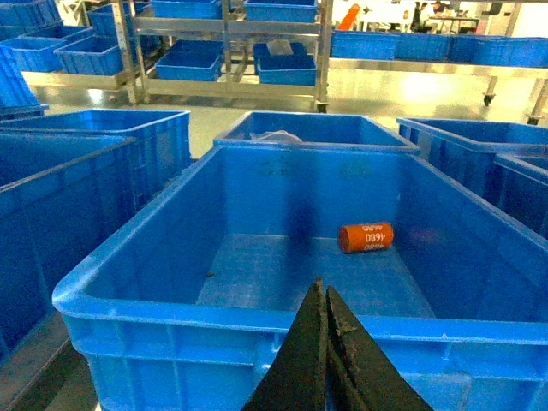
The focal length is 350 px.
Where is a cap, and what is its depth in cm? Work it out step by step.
Location: (366, 235)
Edge pixels: (338, 240), (393, 235)
Apparent size = √((393 − 338)² + (240 − 235)²) = 55 px
Physical size ≈ 8.9 cm
Depth = focal length × physical size / apparent size = 350 × 8.9 / 55 = 56.6 cm
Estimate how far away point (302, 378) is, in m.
0.062
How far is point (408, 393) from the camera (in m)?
0.064
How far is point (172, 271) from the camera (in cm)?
33.4
